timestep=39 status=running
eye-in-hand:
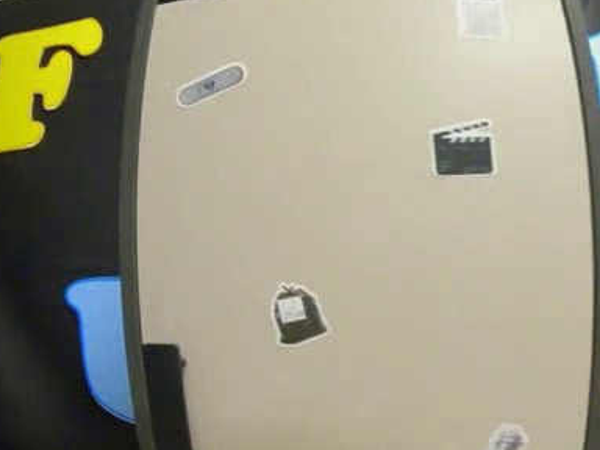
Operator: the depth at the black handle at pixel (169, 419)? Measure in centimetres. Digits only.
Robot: 37.7
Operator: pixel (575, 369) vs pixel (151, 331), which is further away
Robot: pixel (151, 331)
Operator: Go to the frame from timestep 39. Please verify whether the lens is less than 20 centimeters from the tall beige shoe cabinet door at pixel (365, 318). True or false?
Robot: false
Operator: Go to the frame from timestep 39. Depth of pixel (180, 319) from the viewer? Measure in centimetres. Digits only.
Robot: 38.7
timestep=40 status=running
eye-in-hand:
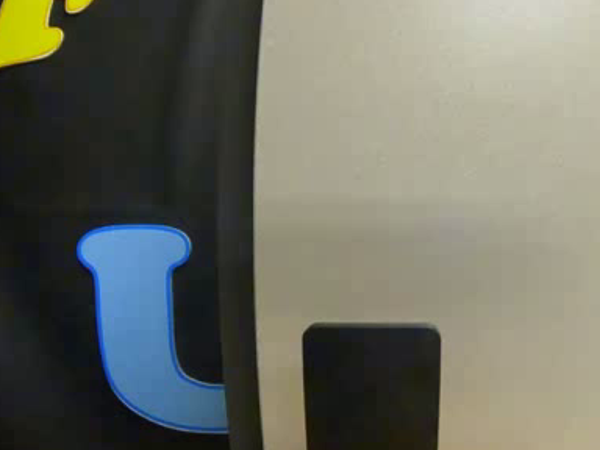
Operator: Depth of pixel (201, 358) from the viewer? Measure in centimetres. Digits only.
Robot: 59.2
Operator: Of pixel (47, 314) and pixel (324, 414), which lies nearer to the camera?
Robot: pixel (324, 414)
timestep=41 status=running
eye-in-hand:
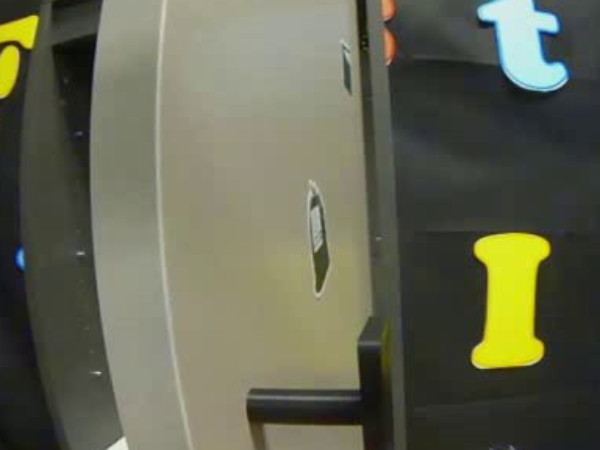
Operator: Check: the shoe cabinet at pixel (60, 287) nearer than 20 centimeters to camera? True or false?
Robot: false
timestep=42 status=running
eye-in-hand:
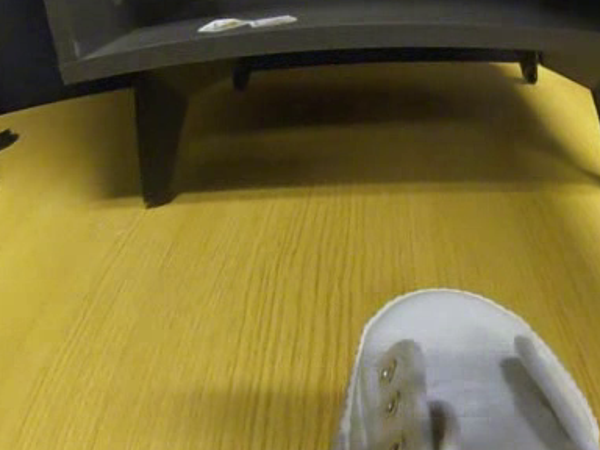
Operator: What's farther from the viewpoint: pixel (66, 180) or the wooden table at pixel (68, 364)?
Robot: pixel (66, 180)
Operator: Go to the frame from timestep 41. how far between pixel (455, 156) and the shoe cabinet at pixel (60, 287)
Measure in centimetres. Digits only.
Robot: 71.2
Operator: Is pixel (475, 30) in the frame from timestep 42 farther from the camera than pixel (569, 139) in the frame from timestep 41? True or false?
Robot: false
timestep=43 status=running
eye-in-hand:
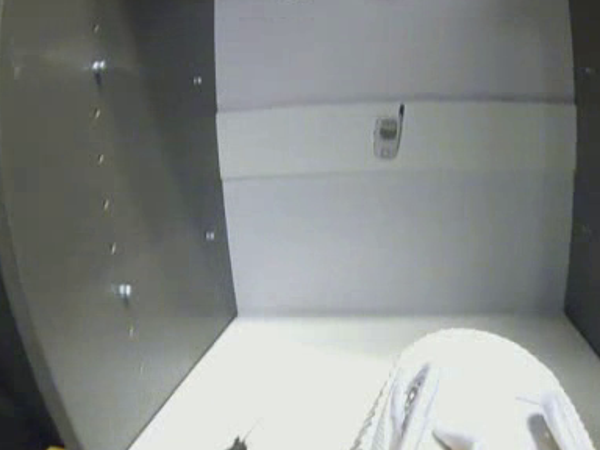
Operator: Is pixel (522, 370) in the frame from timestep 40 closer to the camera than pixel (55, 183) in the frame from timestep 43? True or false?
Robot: true
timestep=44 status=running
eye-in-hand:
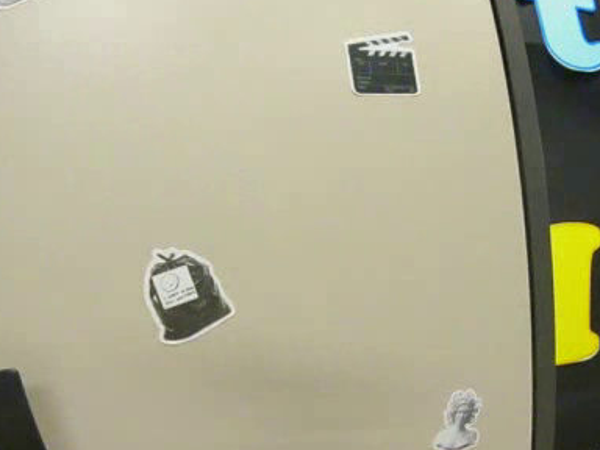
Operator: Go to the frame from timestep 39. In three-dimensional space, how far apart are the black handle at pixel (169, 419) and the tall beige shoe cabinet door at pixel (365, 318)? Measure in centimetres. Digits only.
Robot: 18.6
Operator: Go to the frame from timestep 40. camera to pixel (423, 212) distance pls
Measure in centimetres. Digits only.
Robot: 14.4
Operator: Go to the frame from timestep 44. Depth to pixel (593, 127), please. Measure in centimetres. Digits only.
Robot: 81.8
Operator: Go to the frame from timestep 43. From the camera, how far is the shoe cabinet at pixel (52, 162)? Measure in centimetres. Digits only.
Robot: 24.6
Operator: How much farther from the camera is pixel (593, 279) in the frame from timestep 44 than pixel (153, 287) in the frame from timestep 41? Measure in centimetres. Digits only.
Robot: 72.2
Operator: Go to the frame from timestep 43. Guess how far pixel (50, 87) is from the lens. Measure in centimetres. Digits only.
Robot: 24.2
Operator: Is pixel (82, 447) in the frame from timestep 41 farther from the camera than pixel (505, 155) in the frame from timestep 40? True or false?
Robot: true
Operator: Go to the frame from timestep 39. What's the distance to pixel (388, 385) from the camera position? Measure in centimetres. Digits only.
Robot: 34.8
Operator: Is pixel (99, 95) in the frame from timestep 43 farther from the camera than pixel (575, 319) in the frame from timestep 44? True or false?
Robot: false
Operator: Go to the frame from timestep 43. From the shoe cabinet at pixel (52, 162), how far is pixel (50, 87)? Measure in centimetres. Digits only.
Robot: 4.5
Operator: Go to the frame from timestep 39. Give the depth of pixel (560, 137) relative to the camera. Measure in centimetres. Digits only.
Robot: 33.6
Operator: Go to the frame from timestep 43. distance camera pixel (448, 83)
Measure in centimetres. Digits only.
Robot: 44.3
